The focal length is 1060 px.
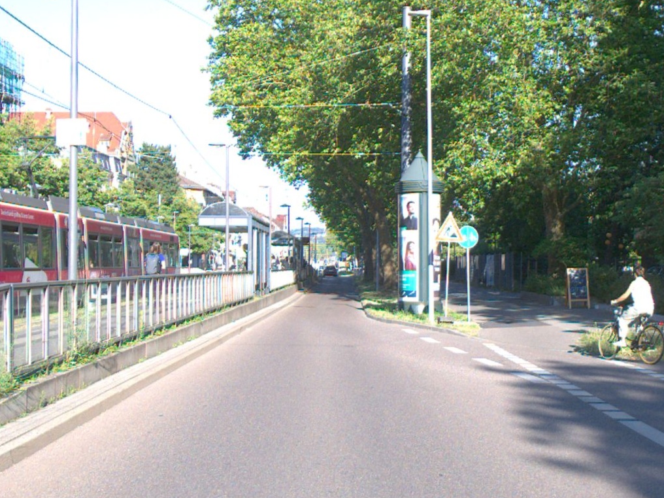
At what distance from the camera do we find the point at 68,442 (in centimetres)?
960

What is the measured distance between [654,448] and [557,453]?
1.06m

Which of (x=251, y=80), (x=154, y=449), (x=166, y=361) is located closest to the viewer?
(x=154, y=449)

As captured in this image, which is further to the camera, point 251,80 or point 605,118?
point 251,80

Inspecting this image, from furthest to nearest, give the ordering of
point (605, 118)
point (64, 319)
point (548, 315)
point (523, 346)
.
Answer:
point (605, 118)
point (548, 315)
point (523, 346)
point (64, 319)

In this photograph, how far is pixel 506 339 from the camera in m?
25.5

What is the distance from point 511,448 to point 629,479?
66.0 inches

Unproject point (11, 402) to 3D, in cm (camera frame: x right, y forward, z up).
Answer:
(-291, 955, -133)

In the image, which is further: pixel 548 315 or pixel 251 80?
pixel 251 80

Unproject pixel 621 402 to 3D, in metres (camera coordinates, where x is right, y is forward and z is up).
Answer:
(3.69, 13.44, -1.86)

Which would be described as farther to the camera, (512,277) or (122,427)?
(512,277)

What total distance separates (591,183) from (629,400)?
30.7 metres

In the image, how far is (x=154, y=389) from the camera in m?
13.9

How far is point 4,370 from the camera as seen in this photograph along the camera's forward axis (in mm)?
9595

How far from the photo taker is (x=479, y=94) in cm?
3824

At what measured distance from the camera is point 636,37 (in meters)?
45.5

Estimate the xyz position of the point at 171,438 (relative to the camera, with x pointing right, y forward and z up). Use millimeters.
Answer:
(-1534, 10080, -1729)

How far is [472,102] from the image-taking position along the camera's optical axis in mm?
42266

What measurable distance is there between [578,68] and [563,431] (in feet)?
104

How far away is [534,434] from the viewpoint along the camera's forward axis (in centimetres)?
1064

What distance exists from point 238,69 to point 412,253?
20394 millimetres

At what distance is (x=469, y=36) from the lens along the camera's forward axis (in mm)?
34205

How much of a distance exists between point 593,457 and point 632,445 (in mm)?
874
